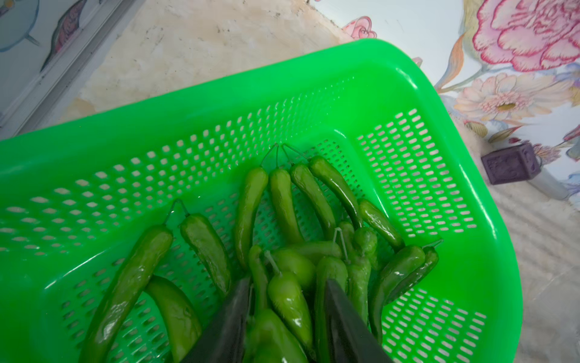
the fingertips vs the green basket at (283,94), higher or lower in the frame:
lower
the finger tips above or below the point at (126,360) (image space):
above
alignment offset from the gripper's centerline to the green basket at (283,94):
left 0.1 inches and up 2.9 inches
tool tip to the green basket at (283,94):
4.3 inches
